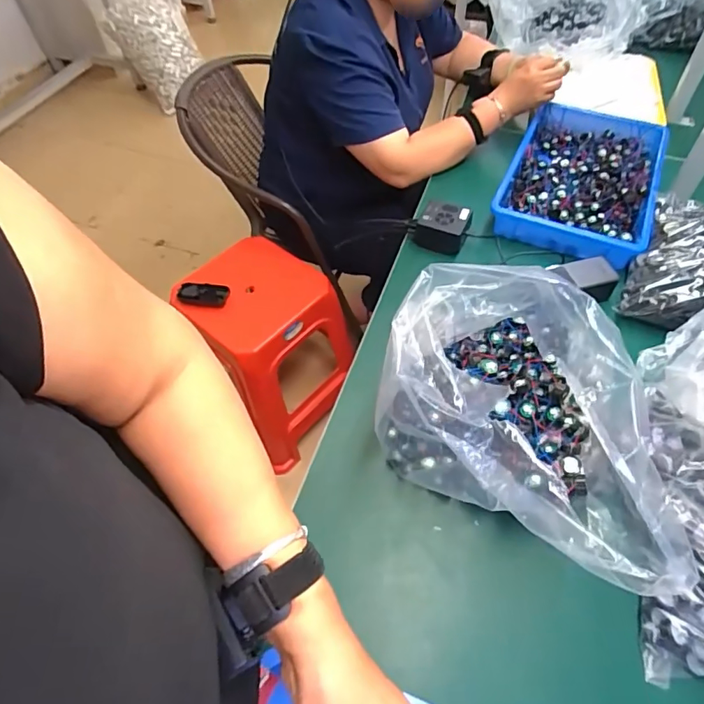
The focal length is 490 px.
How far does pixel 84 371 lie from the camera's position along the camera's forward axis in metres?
0.252

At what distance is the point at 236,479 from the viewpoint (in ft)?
1.042

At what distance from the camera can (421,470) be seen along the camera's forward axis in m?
0.565

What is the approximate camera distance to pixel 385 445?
0.593 metres

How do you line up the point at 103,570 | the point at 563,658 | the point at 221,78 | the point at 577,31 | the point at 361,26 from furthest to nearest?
the point at 221,78, the point at 577,31, the point at 361,26, the point at 563,658, the point at 103,570

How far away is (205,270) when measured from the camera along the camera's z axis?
3.835ft

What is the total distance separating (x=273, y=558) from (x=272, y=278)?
91.1 centimetres

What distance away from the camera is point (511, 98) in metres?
0.922

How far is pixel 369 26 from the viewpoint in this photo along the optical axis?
92.3 centimetres

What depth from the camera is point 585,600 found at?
513 millimetres

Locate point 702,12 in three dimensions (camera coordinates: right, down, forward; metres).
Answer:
(0.920, -0.891, 1.244)

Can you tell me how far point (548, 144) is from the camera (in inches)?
37.85

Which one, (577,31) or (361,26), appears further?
(577,31)

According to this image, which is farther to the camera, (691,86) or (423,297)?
(691,86)

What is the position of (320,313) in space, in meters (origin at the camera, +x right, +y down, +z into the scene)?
(-0.073, -0.090, 1.150)

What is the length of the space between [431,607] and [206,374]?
0.367 meters

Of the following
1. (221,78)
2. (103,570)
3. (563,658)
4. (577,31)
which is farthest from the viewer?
(221,78)

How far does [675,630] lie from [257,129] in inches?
56.35

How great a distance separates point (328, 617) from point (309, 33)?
0.917 meters

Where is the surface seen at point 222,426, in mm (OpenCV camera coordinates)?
(-84, 48, 325)

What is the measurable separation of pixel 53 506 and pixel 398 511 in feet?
1.436
